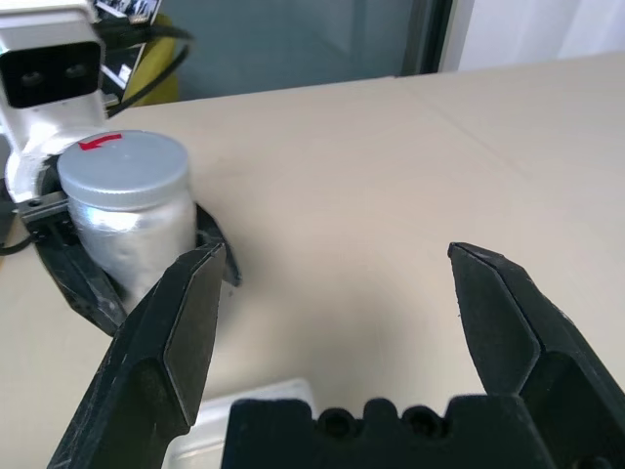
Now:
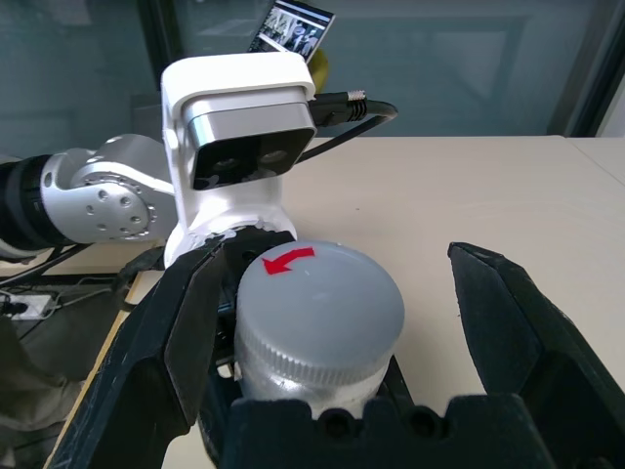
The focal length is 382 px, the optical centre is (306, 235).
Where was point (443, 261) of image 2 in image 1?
[298, 185]
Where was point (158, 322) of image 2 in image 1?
on the gripper
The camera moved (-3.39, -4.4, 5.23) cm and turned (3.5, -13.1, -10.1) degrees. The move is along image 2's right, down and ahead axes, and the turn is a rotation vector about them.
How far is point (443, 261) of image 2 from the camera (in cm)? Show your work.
In image 1: (298, 185)
Lens distortion: small
With the camera's turn undone = (298, 185) rotated by (-3.5, 13.1, 10.1) degrees = (393, 215)
Disparity in x = 393 - 443 = -50 px
Pixels from centre = 393 - 306 = 87 px
Depth = (focal length * move right - pixels from centre * move ahead) / disparity = (382 * (-3.39) - 87 * 5.23) / (-50) = (-1294.98 - 455.01) / (-50) = -1749.99 / (-50) = 35.0 cm
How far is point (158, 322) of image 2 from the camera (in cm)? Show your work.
In image 1: it moves with the camera, so can't triangulate
Depth ≈ 7.9 cm
